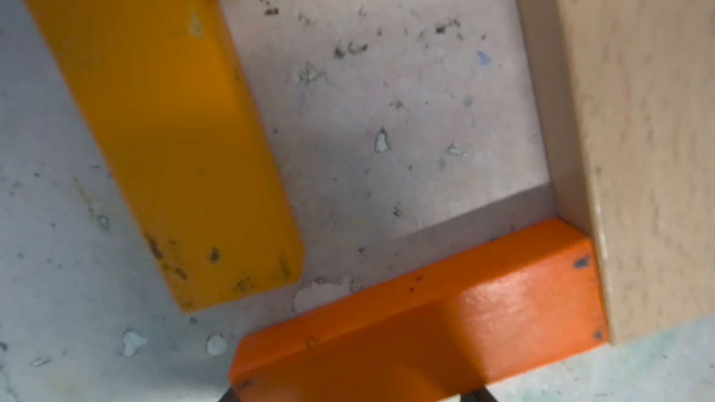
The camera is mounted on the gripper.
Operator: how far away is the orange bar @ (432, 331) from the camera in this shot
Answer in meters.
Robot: Around 0.078 m.
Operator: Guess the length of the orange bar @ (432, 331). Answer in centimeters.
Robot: That's around 8.7 cm.
